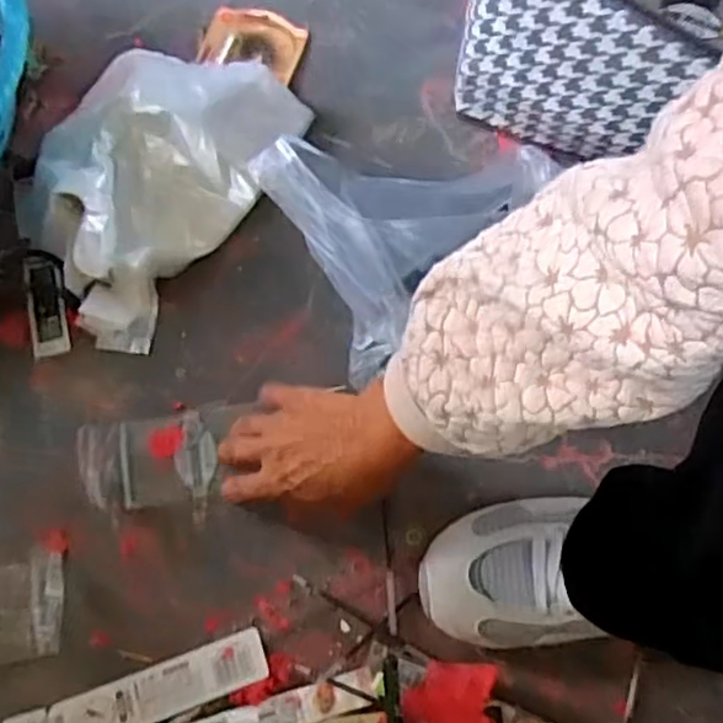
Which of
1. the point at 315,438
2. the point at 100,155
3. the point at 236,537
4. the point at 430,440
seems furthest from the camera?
the point at 100,155

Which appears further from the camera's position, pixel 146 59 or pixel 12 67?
pixel 146 59

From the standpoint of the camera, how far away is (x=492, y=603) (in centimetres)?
49.3

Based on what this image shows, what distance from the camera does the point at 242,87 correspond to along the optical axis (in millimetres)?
639

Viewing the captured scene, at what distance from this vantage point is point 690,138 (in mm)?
245

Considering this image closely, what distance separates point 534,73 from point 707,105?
0.380 meters

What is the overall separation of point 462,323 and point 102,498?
0.316 metres

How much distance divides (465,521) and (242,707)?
192 mm

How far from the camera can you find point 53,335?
605mm

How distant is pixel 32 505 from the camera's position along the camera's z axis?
0.556 m

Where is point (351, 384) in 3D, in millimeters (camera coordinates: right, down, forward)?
(-8, 18, 601)

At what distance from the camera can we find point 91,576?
1.779 feet

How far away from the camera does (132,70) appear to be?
2.127 ft

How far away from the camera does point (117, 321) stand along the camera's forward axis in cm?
60.6

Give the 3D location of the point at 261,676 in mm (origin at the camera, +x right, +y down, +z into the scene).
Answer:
(-67, 211, 511)

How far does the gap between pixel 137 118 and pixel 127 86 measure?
0.097 feet

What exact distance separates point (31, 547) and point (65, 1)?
0.486 metres

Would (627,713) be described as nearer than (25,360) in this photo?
Yes

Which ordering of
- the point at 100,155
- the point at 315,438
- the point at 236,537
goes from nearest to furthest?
the point at 315,438 < the point at 236,537 < the point at 100,155

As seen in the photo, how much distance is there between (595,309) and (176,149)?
0.439 m

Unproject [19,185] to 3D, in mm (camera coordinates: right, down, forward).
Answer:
(-285, -147, 661)

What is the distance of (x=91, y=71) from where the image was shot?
695 millimetres
